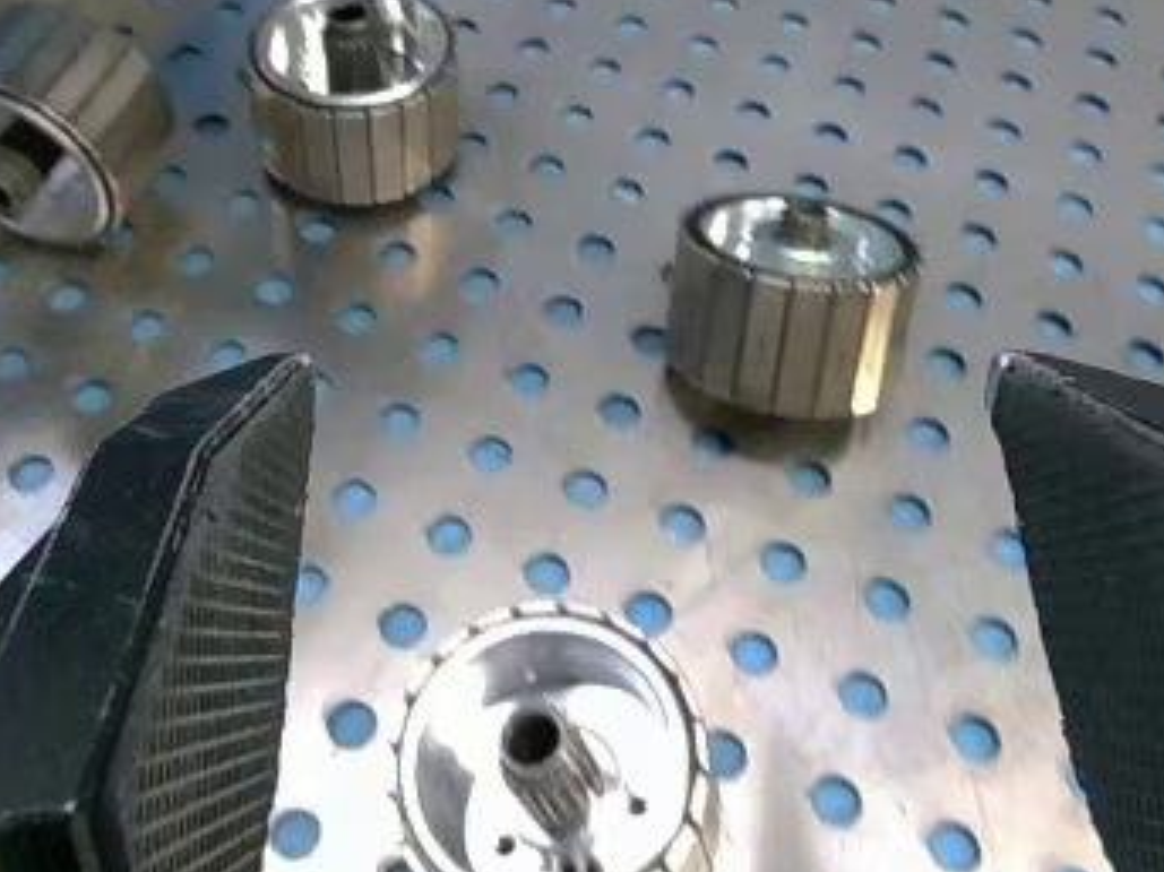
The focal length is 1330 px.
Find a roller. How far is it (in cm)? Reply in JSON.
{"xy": [548, 782], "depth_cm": 14.6}
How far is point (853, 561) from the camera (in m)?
0.197
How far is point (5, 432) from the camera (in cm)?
20.9
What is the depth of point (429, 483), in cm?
20.5
